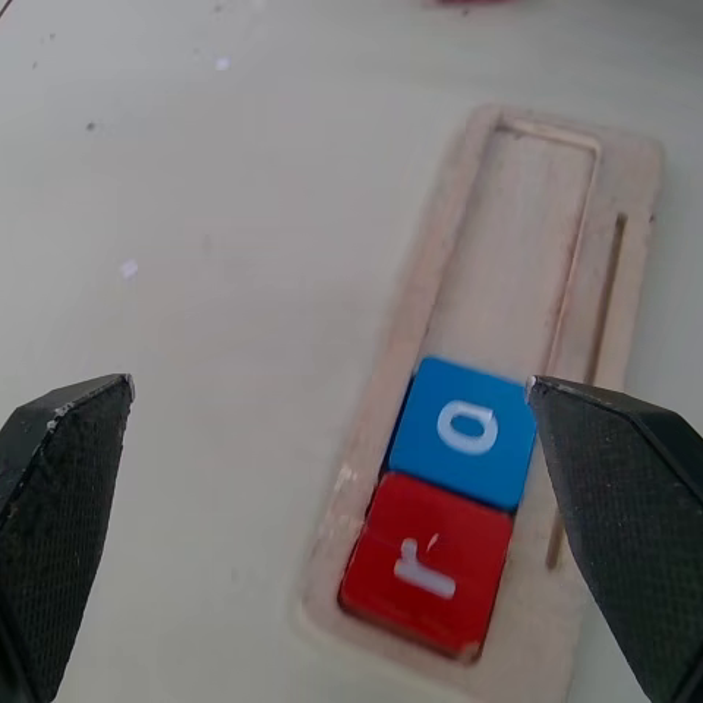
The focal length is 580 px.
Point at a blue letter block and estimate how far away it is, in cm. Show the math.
Pixel: (465, 435)
Endpoints: (404, 411), (531, 453)
Span in pixels = sqrt((531 - 404)^2 + (453 - 411)^2) = 134 px
Actual span ≈ 3.1 cm
Depth = focal length * actual span / span in pixels = 580 * 3.1 / 134 = 13.4 cm
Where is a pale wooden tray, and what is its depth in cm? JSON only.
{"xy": [523, 281], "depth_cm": 16.2}
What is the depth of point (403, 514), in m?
0.133
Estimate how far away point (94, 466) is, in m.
0.084
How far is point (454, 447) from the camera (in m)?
0.140
